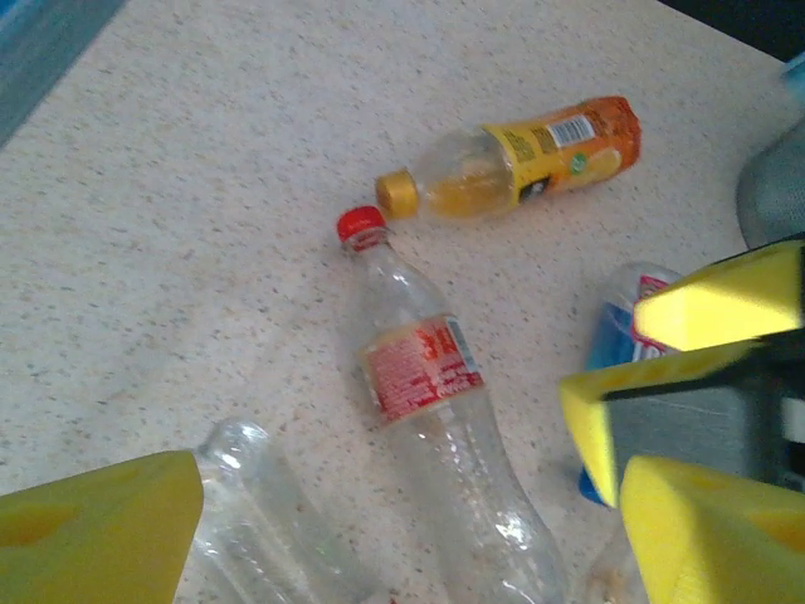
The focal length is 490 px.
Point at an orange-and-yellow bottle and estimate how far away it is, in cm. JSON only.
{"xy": [479, 173], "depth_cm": 31.8}
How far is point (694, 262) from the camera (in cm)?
40.8
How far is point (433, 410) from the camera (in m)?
0.250
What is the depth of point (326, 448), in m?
0.286
